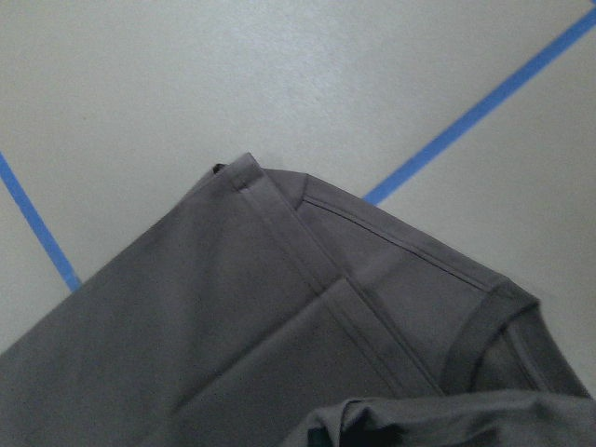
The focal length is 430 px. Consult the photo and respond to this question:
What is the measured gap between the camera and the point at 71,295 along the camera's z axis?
0.292 metres

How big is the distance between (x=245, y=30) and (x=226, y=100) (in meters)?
0.055

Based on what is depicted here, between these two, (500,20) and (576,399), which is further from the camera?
(500,20)

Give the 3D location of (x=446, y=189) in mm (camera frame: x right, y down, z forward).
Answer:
(90, -20, 264)

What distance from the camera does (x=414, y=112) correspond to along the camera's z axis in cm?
27.7

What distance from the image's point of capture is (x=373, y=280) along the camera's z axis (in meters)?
0.257

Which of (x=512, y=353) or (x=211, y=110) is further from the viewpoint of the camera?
(x=211, y=110)

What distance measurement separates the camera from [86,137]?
0.315m

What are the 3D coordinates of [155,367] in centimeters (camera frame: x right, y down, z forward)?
(-9.1, 9.2, 27.1)

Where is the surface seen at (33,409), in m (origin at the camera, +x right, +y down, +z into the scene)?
(-0.174, 0.123, 0.280)

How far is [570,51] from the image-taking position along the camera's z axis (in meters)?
0.267

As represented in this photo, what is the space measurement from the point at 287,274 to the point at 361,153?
0.091 meters

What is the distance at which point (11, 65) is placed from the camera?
0.337 metres

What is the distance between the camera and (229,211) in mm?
283

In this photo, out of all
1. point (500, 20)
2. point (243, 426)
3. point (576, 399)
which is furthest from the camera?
point (500, 20)

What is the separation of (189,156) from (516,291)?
0.223 m

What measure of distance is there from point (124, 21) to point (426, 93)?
0.232 meters

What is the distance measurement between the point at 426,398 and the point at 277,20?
266mm

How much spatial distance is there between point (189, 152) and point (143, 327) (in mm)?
120

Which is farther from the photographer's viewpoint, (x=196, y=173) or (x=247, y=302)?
(x=196, y=173)

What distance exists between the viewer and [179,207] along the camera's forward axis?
29.0 centimetres

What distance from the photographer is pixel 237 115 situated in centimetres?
29.7

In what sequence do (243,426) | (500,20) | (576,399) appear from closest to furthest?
(576,399) < (243,426) < (500,20)
